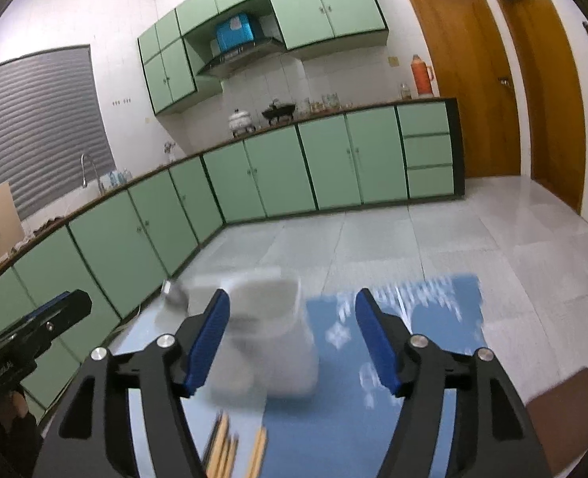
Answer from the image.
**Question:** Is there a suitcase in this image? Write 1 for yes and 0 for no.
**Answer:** 0

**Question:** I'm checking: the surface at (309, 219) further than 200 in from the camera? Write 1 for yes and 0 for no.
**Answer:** 0

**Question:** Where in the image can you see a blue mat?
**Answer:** (444, 303)

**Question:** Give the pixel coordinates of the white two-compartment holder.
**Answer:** (276, 363)

